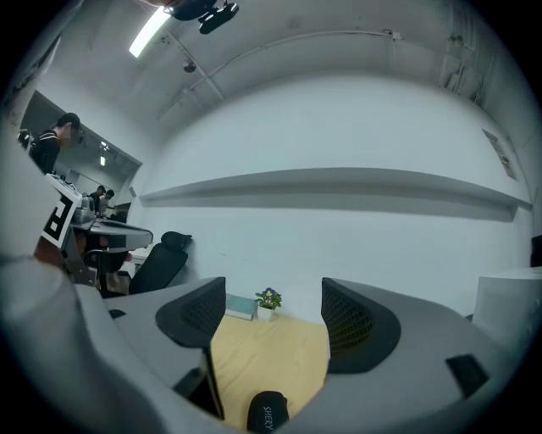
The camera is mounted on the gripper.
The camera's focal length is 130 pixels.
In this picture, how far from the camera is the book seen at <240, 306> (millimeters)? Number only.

532

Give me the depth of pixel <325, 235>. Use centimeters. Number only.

63.6

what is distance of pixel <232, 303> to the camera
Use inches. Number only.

21.7

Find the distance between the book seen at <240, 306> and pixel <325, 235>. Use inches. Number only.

21.9

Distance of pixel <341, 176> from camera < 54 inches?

yes

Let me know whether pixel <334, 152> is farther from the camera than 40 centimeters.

yes

